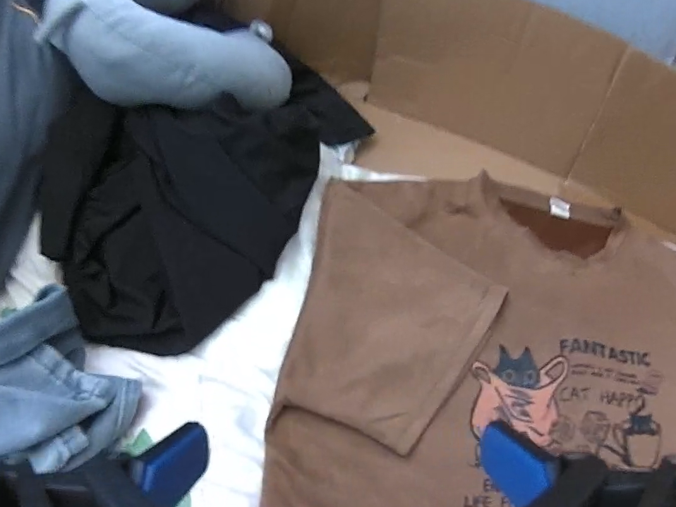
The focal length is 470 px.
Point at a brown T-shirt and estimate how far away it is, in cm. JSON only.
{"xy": [455, 309], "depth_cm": 42.2}
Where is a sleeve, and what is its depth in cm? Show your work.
Location: (395, 318)
Edges: (305, 301), (478, 347)
Span in the image = sqrt((478 - 305)^2 + (347 - 301)^2) = 179 px
Physical span: about 15.7 cm
Distance from the camera = focal length * physical span / span in the image = 470 * 15.7 / 179 = 41.2 cm
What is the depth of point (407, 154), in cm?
57.2
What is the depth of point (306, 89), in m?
0.532
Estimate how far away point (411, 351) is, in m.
0.394
